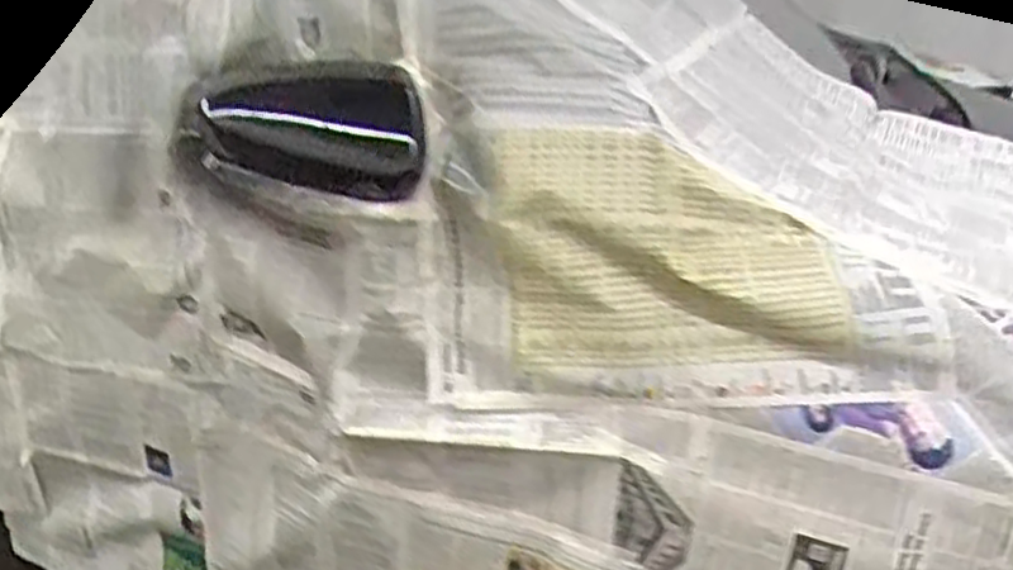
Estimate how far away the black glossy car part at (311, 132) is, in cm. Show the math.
Endpoints: (203, 137), (424, 137)
Real size ~ 24.3 cm
Size in pixels = 424 - 203 = 221 px
Focal length ~ 880 px
Depth = focal length * real size / size in pixels = 880 * 24.3 / 221 = 96.8 cm
